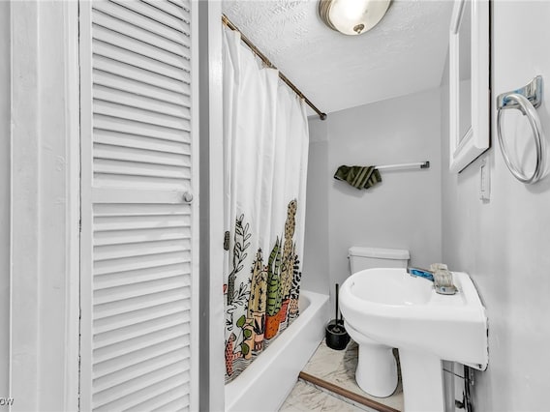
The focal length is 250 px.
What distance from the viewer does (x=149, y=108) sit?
530 mm

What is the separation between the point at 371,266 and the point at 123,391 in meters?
1.74

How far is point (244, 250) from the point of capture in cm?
120

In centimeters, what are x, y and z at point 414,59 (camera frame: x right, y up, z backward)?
(82, 86, -147)

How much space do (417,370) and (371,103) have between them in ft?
5.99

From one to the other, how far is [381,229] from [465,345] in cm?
131

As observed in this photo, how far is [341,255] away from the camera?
2.11 meters

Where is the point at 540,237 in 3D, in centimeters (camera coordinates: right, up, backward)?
(45, -5, -43)

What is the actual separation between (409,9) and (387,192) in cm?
119

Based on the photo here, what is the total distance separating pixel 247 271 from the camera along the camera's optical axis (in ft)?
3.97

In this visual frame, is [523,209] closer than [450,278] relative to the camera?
Yes

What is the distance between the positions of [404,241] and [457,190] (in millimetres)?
819

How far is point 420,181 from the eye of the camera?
186 cm

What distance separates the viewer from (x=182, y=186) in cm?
58

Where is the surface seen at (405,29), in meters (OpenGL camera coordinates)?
(0.63, 0.86, -1.21)

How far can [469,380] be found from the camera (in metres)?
0.90

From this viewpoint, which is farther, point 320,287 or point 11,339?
point 320,287

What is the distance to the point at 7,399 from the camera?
14.2 inches

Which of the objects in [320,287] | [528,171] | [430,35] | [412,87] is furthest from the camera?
[320,287]

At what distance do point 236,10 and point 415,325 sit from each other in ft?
4.49

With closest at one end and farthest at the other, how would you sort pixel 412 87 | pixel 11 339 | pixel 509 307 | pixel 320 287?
pixel 11 339
pixel 509 307
pixel 412 87
pixel 320 287

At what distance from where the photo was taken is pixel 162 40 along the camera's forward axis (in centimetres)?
55

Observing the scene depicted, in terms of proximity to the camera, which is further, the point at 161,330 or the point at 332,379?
the point at 332,379
